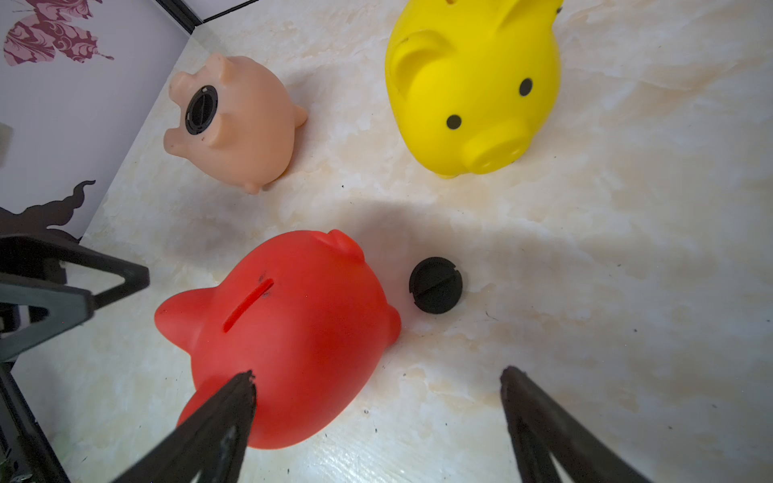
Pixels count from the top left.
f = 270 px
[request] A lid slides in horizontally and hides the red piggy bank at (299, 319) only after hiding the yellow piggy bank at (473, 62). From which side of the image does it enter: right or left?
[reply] right
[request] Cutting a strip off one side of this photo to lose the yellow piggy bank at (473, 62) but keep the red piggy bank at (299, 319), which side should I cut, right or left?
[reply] right
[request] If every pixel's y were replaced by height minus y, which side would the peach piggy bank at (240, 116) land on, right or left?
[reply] left
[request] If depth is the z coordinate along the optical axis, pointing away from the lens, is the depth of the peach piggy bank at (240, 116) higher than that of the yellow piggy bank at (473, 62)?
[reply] yes
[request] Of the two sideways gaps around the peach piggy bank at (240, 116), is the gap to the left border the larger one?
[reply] no
